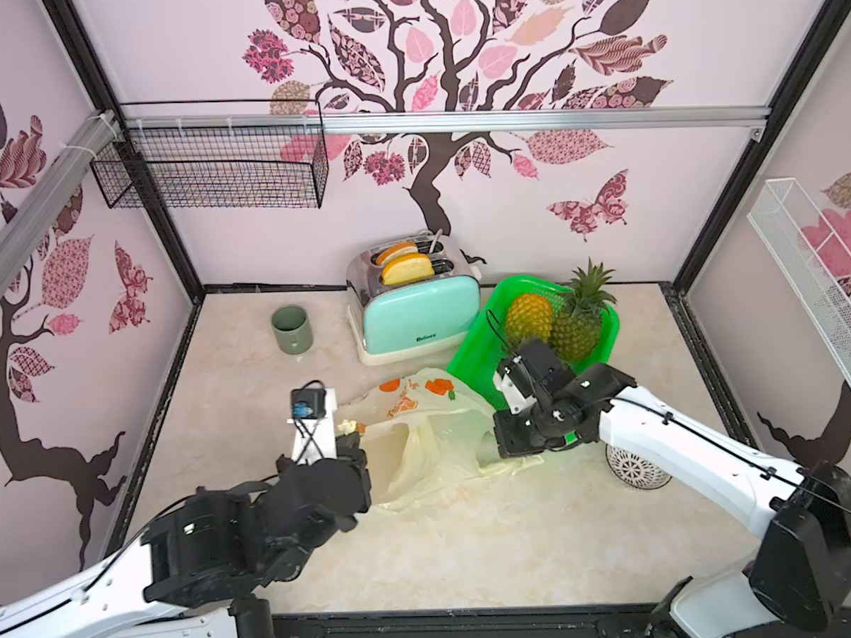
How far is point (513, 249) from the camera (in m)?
1.211
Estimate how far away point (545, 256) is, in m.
1.225
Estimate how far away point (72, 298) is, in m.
0.843
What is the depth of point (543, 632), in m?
0.784
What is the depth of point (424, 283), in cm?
97.8
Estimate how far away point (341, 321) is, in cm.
116.1
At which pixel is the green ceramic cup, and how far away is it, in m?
(290, 324), 1.080 m
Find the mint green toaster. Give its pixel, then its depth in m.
(419, 321), 0.986 m
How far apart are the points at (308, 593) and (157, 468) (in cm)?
37.5
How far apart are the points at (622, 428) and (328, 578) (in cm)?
54.0
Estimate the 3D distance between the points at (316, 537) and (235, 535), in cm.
6.8
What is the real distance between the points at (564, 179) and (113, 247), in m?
0.896
